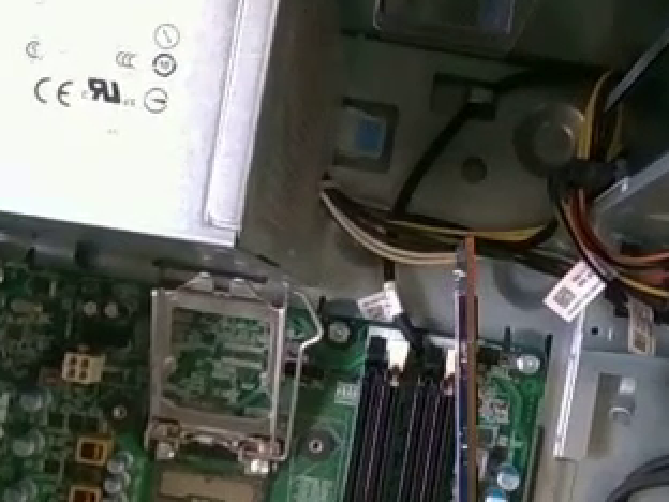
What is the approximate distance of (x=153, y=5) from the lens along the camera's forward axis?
186 millimetres

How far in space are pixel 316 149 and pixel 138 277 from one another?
9.6cm

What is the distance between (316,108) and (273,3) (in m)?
0.081

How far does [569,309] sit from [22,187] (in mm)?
185

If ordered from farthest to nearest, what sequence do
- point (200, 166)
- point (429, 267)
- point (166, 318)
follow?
point (429, 267) > point (166, 318) > point (200, 166)

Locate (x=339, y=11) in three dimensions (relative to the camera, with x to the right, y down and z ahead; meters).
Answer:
(0.002, -0.081, 0.299)

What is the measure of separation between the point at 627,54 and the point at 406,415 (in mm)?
146

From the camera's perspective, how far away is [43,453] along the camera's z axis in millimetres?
322

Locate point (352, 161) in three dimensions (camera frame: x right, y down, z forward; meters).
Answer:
(0.008, -0.034, 0.333)

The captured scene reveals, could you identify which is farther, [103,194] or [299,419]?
[299,419]

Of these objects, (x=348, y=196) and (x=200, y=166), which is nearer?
(x=200, y=166)

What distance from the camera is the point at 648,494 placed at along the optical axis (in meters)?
0.315

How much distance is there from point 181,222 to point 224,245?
0.40 inches

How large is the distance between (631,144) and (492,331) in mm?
105

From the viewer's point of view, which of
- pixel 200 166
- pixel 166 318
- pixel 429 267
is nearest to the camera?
pixel 200 166

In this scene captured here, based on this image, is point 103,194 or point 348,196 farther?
point 348,196

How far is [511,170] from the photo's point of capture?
12.94 inches

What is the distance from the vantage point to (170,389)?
1.049 feet

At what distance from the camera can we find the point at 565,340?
31.9cm

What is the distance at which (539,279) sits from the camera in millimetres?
325

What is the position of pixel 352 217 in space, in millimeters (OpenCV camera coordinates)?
(7, -12, 313)

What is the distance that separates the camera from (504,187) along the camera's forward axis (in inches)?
12.90

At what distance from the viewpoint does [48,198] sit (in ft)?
0.603
